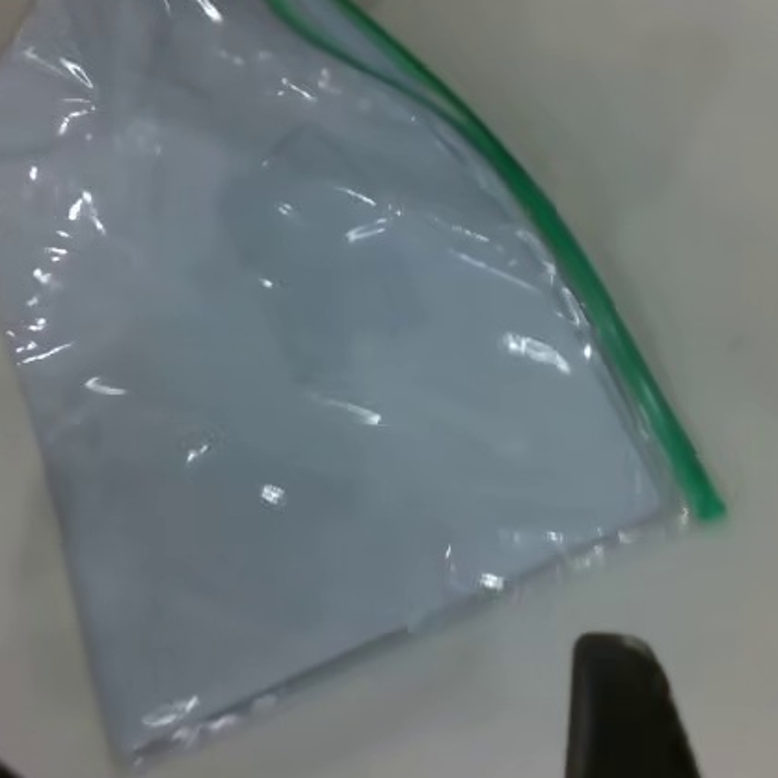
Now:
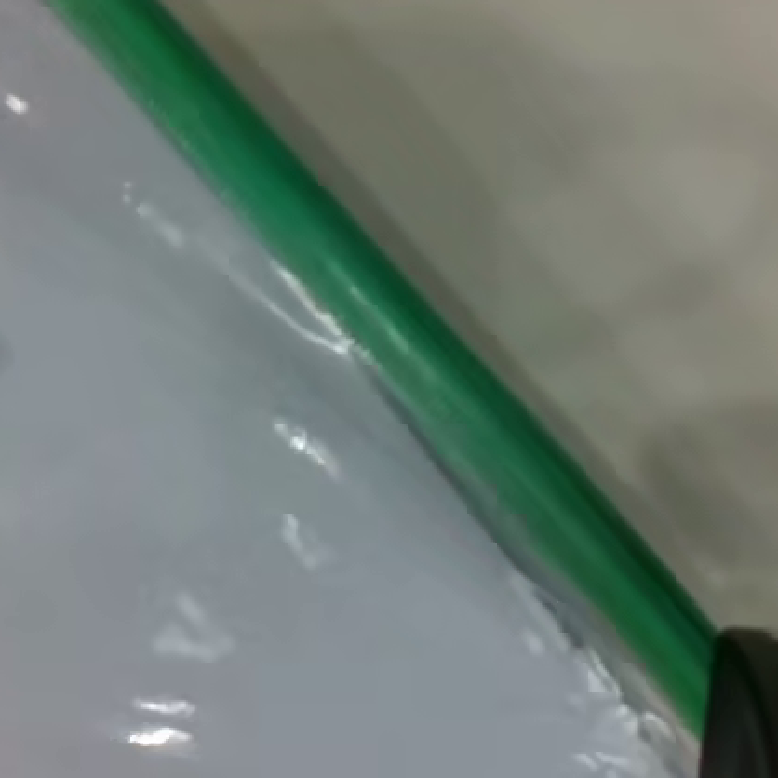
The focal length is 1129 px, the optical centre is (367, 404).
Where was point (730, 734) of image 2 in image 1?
on the gripper
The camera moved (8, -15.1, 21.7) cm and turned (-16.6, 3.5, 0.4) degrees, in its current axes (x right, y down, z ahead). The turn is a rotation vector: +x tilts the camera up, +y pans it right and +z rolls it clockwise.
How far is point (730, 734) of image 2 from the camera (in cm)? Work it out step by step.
Same point in image 1: it moves with the camera, so can't triangulate
Depth ≈ 10.9 cm
